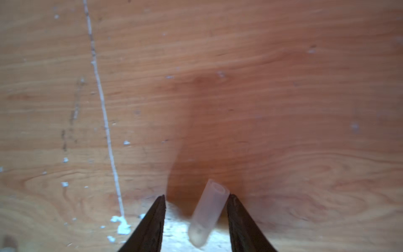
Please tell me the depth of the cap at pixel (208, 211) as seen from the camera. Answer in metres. 0.093
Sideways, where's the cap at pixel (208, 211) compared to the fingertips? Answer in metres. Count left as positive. -0.009
